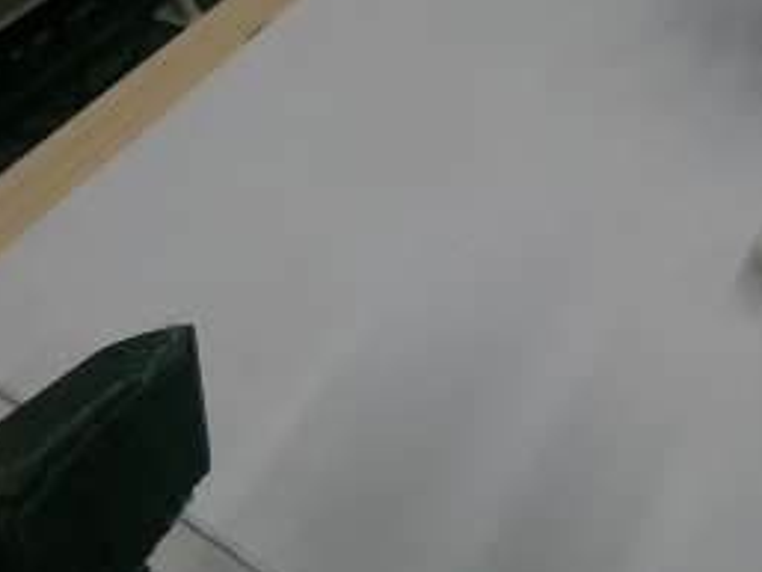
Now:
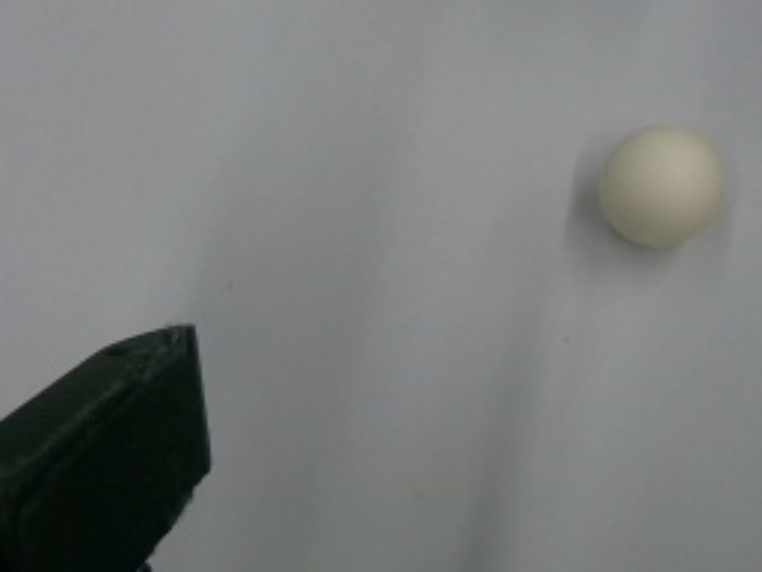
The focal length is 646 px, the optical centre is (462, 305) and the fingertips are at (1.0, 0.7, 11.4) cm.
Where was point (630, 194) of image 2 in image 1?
out of view
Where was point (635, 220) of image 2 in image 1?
out of view
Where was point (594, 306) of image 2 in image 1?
[754, 340]
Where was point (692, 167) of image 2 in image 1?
out of view
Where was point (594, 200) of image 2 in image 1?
out of view
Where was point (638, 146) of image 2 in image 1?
out of view
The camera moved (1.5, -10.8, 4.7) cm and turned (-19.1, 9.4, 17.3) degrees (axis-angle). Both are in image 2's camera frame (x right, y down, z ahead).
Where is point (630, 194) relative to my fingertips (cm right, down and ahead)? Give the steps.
Match in image 1: out of view, so can't triangulate
Depth by eye ≈ 20.5 cm
Right of the camera = (x − centre x) × depth ÷ focal length = (630 − 462) × 20.5 ÷ 646 = 5.3 cm
Down from the camera = (y − centre y) × depth ÷ focal length = (194 − 305) × 20.5 ÷ 646 = -3.5 cm
From the fingertips = (right, down, depth) − fingertips = (5.3, -3.5, 20.5) − (1.0, 0.7, 11.4) = (4.3, -4.2, 9.1) cm
Between the fingers? no
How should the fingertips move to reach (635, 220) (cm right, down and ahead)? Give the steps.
Match in image 1: out of view, so can't triangulate
Depth by eye ≈ 20.8 cm
Right of the camera = (x − centre x) × depth ÷ focal length = (635 − 462) × 20.8 ÷ 646 = 5.6 cm
Down from the camera = (y − centre y) × depth ÷ focal length = (220 − 305) × 20.8 ÷ 646 = -2.7 cm
From the fingertips = (right, down, depth) − fingertips = (5.6, -2.7, 20.8) − (1.0, 0.7, 11.4) = (4.6, -3.4, 9.4) cm
Between the fingers? no
